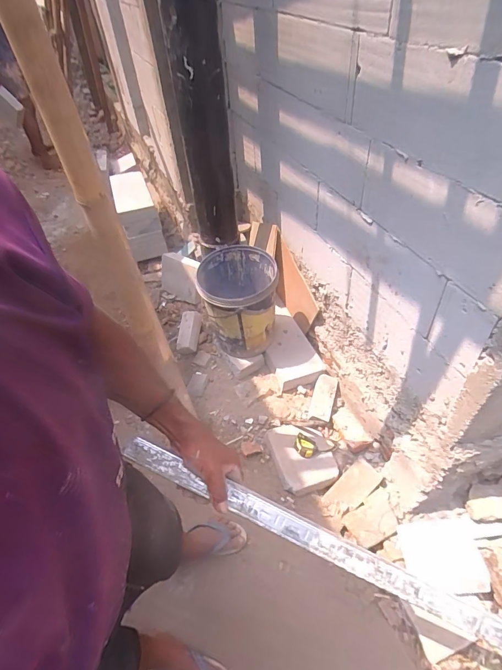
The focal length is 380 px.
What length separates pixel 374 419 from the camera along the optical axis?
4.484 feet

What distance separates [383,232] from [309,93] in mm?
487

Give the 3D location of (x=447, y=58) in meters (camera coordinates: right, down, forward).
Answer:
(0.346, -0.486, 0.677)

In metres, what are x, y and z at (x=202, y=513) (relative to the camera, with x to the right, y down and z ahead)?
(-0.162, 0.595, 1.282)

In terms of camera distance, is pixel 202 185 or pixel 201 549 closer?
pixel 201 549

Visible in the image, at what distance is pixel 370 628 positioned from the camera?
1086mm

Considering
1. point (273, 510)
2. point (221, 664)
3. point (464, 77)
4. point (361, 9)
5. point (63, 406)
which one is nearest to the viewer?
point (63, 406)

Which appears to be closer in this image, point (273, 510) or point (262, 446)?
point (273, 510)

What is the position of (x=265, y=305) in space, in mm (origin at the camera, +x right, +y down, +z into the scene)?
(52, -110, 1431)

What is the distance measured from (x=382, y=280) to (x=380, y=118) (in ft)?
1.36

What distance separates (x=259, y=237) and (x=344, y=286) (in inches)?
31.75

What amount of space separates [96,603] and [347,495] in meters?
1.12

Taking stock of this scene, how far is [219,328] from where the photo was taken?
1.51 metres

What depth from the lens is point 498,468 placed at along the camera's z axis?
1.09 m

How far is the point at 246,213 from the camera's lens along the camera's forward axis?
6.555ft

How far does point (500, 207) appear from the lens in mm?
686

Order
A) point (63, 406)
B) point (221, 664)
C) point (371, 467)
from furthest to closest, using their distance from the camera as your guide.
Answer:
point (371, 467) → point (221, 664) → point (63, 406)

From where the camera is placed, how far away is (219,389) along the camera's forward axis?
1.65 meters

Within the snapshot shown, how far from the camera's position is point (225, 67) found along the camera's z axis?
150.4 cm

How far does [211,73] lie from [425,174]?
0.84 metres

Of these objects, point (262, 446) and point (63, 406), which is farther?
point (262, 446)

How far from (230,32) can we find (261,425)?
145.5cm

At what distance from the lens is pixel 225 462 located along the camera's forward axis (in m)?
0.57
